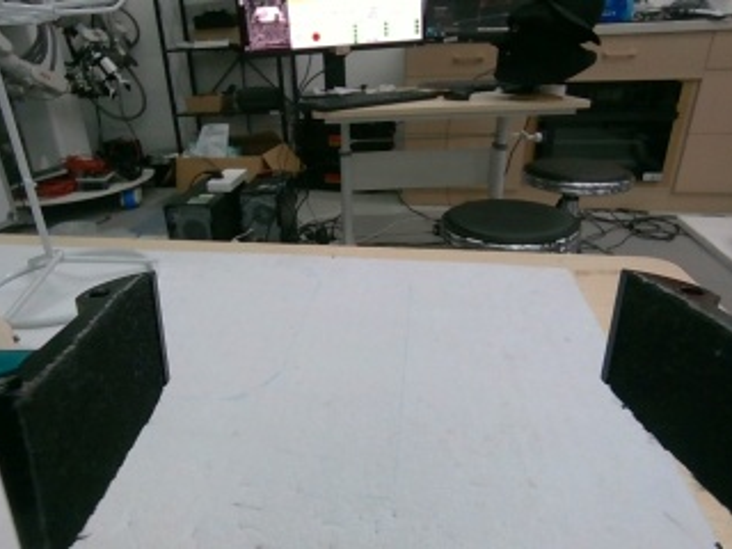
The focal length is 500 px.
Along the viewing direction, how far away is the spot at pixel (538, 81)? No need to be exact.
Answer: approximately 144 cm
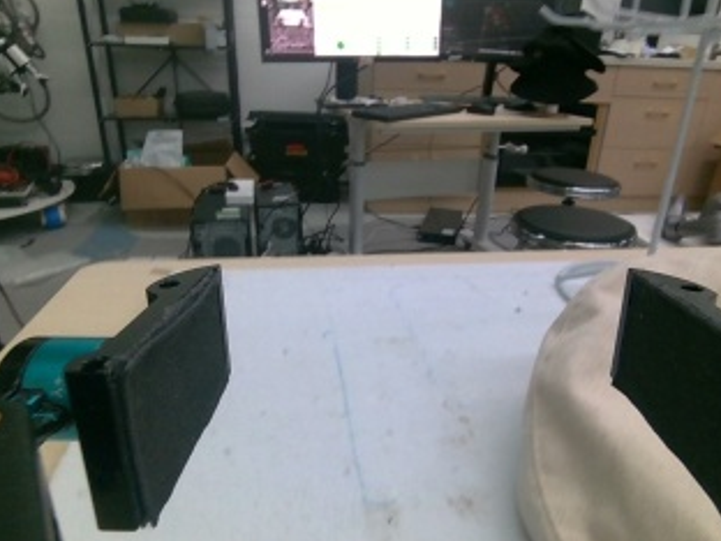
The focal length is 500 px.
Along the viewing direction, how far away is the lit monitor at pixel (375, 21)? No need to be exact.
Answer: approximately 163 cm
